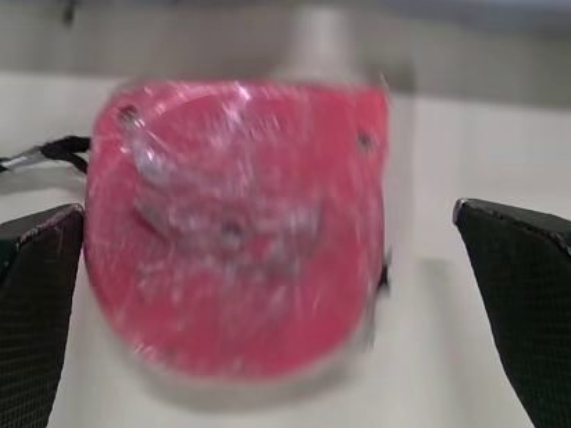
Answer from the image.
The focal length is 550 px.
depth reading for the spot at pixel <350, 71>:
0.12 meters.
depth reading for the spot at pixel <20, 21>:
0.11 meters.
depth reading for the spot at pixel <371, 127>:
0.10 meters.
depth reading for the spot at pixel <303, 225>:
0.09 meters.
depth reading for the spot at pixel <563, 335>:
0.08 meters.
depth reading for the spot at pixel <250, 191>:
0.09 meters.
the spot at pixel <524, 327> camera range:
0.09 meters.
